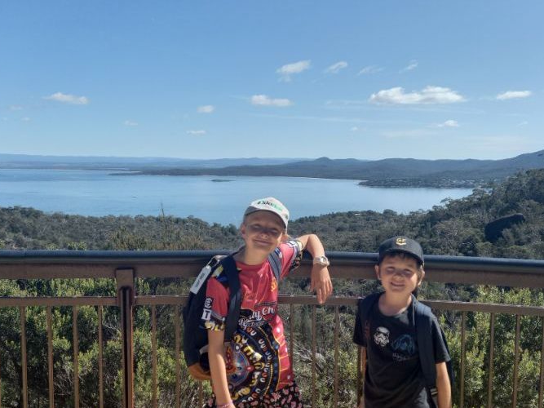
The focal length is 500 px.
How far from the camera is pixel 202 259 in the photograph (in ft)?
7.31

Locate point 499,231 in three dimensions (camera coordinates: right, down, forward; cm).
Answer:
(1108, 133, 2447)

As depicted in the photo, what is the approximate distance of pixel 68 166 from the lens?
77181mm

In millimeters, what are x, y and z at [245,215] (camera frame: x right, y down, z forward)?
(-113, 46, 2116)

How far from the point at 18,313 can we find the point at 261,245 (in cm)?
681

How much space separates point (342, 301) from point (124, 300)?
0.99 m

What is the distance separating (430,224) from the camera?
26.3m

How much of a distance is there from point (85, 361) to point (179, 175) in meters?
55.6

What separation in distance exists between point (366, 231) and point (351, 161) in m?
37.1

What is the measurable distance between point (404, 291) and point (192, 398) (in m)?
3.64

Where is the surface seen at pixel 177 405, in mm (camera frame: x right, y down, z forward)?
(-451, 963, 2405)

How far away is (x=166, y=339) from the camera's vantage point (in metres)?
7.58

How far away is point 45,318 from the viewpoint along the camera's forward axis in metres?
7.05

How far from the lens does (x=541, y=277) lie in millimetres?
2157

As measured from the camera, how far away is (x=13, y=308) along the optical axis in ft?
24.9

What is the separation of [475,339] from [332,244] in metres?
12.8

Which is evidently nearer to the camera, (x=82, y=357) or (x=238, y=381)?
(x=238, y=381)

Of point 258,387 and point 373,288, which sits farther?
point 373,288

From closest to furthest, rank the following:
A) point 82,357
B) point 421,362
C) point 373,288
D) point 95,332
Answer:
1. point 421,362
2. point 82,357
3. point 95,332
4. point 373,288

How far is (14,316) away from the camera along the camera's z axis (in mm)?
7585

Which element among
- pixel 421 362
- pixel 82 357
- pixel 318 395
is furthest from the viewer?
pixel 82 357

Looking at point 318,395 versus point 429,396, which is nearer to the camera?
point 429,396

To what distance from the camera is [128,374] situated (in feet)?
7.66
